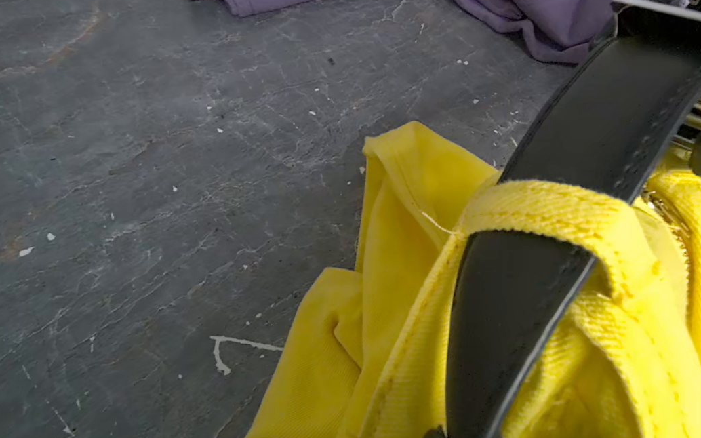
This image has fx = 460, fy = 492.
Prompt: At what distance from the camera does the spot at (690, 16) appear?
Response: Roughly 10.2 cm

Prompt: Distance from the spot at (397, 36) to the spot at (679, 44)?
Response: Roughly 38.3 cm

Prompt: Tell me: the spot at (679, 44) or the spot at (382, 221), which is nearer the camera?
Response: The spot at (679, 44)

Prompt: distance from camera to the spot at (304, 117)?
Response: Roughly 40.3 cm

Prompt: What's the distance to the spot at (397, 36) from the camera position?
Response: Roughly 46.4 cm

